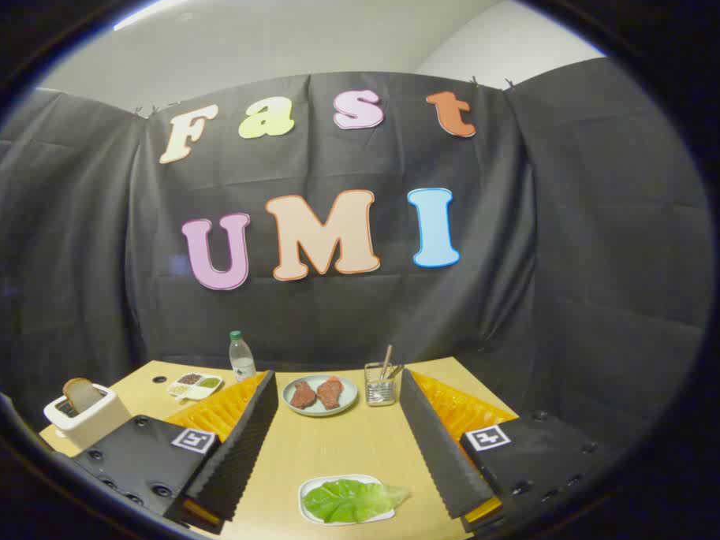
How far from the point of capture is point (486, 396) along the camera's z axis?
56.9cm

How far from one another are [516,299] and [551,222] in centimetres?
37.5

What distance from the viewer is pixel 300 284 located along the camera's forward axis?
0.867 m

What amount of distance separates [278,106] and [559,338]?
5.051 feet

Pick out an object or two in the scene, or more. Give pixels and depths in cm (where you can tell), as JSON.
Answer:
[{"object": "glass holder", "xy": [379, 389]}, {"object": "pale round plate", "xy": [289, 391], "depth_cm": 63.3}, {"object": "clear plastic bottle", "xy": [241, 357]}, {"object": "green leaf", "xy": [355, 499]}, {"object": "small white tray", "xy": [307, 489]}, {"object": "white toaster", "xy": [91, 422]}]

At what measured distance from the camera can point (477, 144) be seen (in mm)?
850

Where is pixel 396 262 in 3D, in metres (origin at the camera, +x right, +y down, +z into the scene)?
(0.124, -0.031, 0.879)

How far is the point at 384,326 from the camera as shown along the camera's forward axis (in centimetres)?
89.3

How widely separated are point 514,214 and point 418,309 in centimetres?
55.9

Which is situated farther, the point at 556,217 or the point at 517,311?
the point at 517,311

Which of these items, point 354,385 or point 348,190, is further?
point 348,190

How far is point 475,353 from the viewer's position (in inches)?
35.19

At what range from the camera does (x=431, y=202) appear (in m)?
0.859

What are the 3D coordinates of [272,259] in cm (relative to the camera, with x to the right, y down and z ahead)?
(-29.9, -4.1, 85.1)

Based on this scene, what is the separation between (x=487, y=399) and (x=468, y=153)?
96.9cm

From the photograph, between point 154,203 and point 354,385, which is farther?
point 154,203

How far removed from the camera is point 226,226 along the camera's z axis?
2.730ft

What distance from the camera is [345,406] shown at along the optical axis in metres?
0.559
